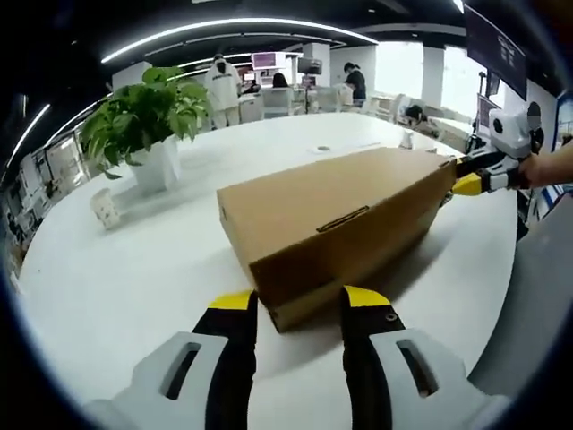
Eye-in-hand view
the shut shoe box located at x=336, y=219 depth estimate = 0.108 m
distance from camera to the surface at x=402, y=275 = 0.209 m
the surface at x=329, y=178 depth value = 0.170 m
the surface at x=423, y=169 range from camera = 0.165 m
farthest of the surface at x=149, y=205 and the surface at x=454, y=171 = the surface at x=149, y=205
real distance the shut shoe box located at x=336, y=219 to the surface at x=454, y=171 = 0.217 m
